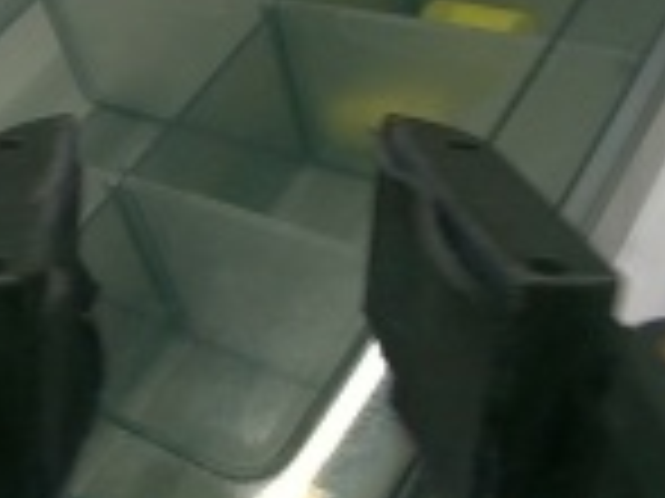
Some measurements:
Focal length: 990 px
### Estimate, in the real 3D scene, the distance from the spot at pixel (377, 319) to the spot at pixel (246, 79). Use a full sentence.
Going straight from the spot at pixel (377, 319) to the spot at pixel (246, 79) covers 81 millimetres.

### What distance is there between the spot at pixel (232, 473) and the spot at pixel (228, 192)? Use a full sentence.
The estimated distance from the spot at pixel (228, 192) to the spot at pixel (232, 473) is 81 millimetres.

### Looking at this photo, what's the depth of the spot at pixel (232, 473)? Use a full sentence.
In this image, the depth of the spot at pixel (232, 473) is roughly 112 millimetres.

